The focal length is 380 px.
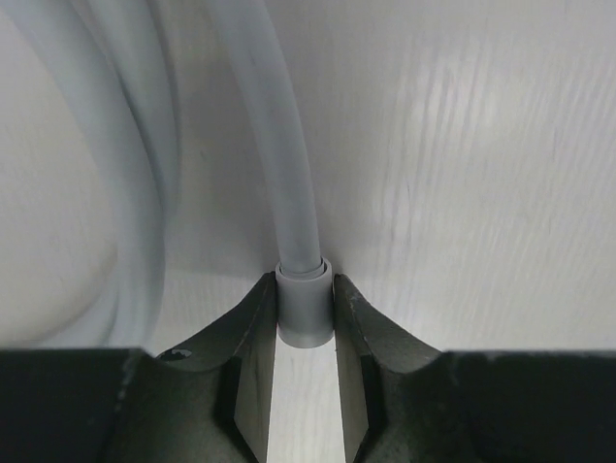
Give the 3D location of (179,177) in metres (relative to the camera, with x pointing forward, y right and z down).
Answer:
(0.131, -0.044, -0.019)

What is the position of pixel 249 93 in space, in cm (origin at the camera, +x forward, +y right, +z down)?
(10.8, -1.6, -3.9)

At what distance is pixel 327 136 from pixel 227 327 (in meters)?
0.066

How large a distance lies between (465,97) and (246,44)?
66mm

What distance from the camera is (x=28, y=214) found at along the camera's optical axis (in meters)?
0.136

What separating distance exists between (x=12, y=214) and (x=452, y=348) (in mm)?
187

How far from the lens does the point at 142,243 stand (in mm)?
134

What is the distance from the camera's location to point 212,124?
0.399ft

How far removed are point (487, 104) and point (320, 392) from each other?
144mm

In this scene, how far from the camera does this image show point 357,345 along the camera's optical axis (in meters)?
0.082

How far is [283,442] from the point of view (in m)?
0.204

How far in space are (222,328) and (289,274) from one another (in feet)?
0.159

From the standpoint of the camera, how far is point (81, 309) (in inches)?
6.20

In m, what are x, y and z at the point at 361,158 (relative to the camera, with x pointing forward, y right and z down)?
(0.125, 0.017, -0.024)

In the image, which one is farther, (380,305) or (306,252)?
(380,305)

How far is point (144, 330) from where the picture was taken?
15.6cm

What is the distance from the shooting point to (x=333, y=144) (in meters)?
0.122

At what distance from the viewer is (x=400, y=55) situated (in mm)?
109

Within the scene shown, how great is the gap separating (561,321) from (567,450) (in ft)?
0.527

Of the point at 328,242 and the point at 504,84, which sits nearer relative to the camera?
the point at 504,84
